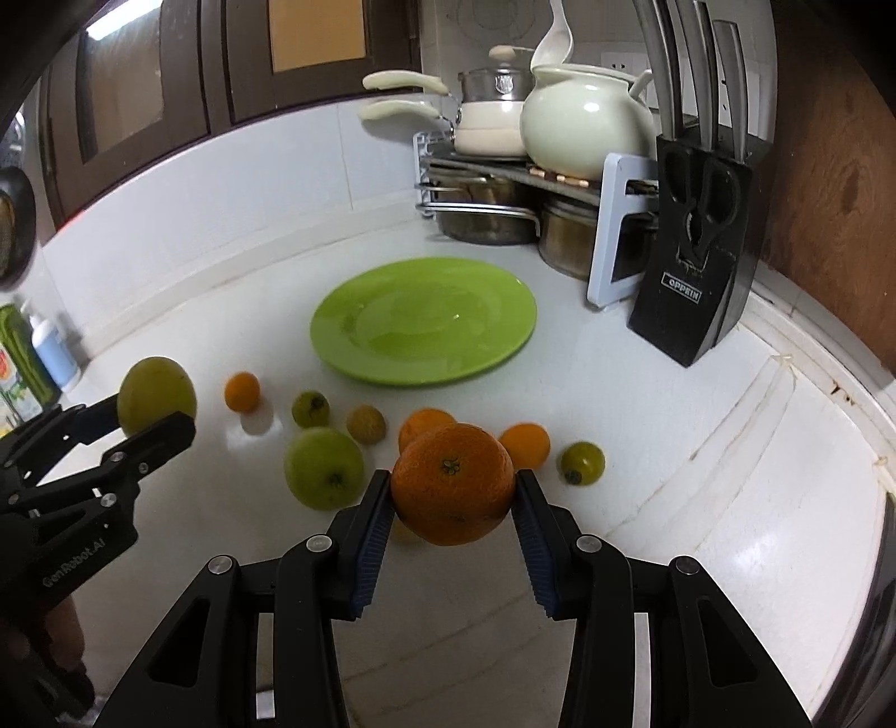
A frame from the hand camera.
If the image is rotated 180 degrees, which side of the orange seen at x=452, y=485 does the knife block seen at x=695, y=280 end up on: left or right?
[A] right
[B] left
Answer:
[B] left
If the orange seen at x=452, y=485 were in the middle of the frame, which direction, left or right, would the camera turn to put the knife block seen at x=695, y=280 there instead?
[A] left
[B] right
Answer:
[B] right
